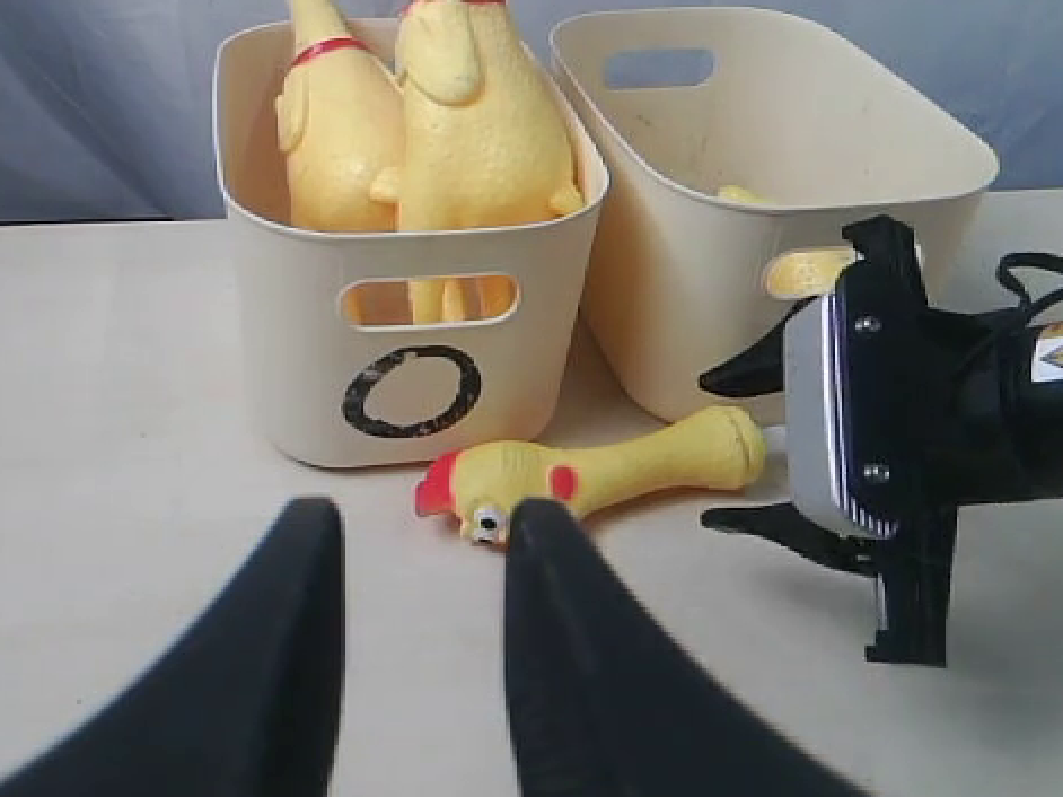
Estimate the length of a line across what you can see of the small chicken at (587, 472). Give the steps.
Physical size ≈ 16.8 cm
Edge pixels: (418, 512), (761, 432)
Size in pixels = √((761 - 418)² + (512 - 432)²) = 352 px
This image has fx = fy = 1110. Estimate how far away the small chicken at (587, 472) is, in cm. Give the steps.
Distance = focal length · physical size / size in pixels = 1110 · 16.8 / 352 = 53.0 cm
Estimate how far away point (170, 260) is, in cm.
69.9
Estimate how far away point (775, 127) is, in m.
0.723
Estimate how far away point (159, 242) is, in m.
0.717
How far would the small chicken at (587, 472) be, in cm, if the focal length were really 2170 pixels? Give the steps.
Distance = focal length · physical size / size in pixels = 2170 · 16.8 / 352 = 103.6 cm
